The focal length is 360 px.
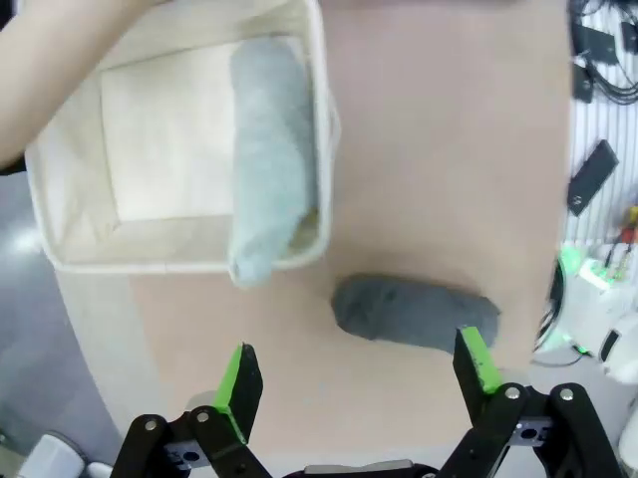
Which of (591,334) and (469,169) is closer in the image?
(469,169)

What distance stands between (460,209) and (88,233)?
0.433m

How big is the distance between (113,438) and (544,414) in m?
2.553

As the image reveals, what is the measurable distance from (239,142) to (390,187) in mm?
196

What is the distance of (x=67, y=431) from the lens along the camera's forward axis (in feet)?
6.164

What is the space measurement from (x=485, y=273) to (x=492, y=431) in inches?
15.79

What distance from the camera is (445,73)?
13.91 inches

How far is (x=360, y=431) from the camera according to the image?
539mm

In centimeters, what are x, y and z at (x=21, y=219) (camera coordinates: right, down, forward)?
(-145.6, -11.8, 135.5)

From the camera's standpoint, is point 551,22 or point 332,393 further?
point 332,393

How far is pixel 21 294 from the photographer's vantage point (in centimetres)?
149.9

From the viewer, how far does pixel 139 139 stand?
38.0cm

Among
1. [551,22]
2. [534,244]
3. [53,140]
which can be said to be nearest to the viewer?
[53,140]

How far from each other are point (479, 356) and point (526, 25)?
41.5 centimetres

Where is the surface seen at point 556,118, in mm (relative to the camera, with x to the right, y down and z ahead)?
(300, -157, 364)

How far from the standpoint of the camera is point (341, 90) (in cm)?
36.5

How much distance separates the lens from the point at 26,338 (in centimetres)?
160.4

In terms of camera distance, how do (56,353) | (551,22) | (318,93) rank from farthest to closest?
(56,353)
(551,22)
(318,93)

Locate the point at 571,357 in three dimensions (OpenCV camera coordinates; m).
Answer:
(0.593, 0.265, 0.666)

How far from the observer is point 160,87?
35.9 cm

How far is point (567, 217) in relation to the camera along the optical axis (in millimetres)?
552

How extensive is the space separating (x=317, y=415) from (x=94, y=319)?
1457 millimetres
